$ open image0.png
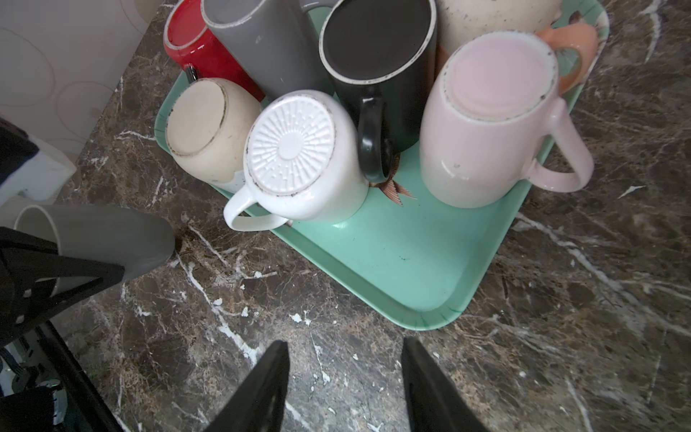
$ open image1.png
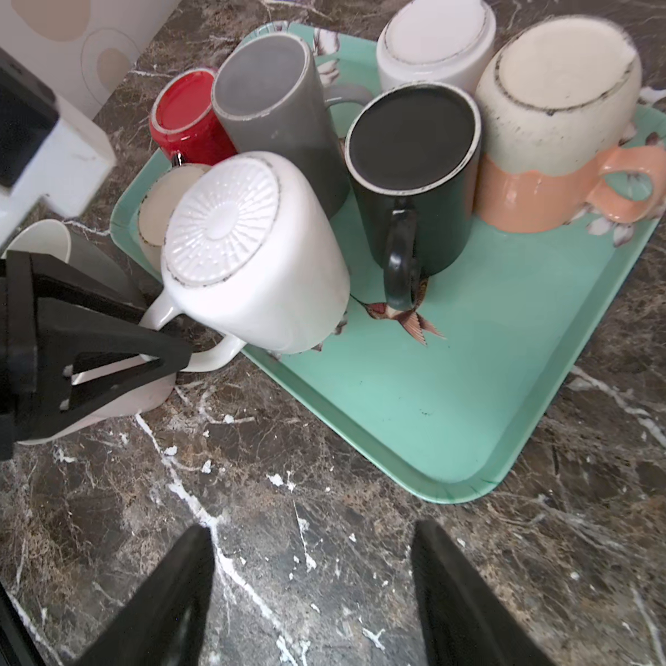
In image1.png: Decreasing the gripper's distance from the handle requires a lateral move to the left.
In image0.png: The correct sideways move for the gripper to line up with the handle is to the right.
